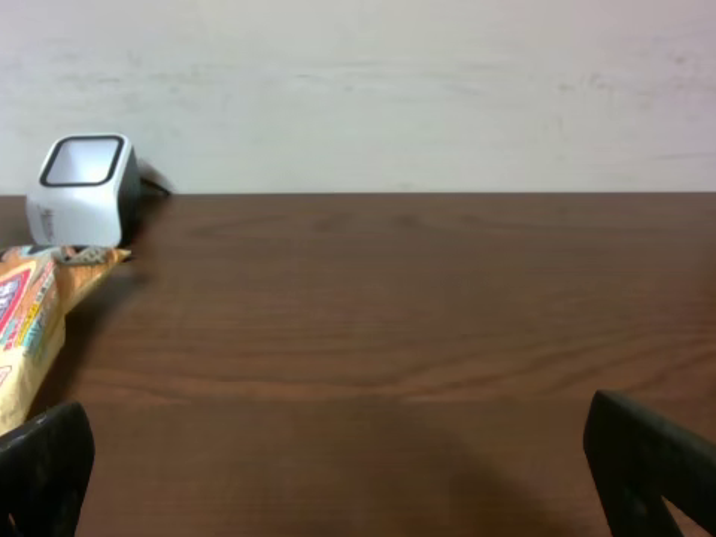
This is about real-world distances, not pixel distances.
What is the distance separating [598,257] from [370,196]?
259 millimetres

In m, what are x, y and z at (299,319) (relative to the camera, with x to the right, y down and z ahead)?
(-0.048, 0.041, 0.386)

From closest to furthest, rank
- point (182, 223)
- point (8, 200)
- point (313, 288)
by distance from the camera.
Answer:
point (313, 288), point (182, 223), point (8, 200)

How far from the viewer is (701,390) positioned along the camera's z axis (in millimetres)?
334

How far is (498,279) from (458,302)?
56 millimetres

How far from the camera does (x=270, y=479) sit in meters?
0.264

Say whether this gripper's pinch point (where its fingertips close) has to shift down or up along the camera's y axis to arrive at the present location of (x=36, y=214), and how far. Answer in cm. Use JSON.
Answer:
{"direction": "up", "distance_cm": 8.6}

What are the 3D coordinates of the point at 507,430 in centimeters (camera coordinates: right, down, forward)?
(9.1, 9.8, 29.9)

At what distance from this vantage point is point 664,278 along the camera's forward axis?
45.4cm

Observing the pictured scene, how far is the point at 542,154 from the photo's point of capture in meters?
0.596

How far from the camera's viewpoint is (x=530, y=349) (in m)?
0.363

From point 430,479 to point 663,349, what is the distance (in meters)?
0.217

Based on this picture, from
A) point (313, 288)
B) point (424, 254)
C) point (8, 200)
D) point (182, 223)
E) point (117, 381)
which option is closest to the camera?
point (117, 381)

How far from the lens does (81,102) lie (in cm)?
53.3

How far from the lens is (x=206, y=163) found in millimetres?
579

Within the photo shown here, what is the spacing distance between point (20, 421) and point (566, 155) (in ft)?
1.967

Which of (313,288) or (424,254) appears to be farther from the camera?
(424,254)

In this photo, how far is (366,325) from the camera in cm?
38.2

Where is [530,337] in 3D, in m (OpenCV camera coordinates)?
(0.130, 0.053, 0.375)

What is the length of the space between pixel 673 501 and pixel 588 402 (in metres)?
0.273

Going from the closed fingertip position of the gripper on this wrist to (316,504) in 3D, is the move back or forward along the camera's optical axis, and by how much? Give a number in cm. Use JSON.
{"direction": "forward", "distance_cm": 15.8}

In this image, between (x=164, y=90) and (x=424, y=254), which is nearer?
(x=424, y=254)

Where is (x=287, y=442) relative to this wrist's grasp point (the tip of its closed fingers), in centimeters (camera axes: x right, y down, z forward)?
(-3.7, 6.9, 19.1)

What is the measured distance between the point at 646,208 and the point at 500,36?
264 millimetres

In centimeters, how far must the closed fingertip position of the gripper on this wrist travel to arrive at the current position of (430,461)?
20.4

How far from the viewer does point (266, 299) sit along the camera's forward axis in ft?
1.344
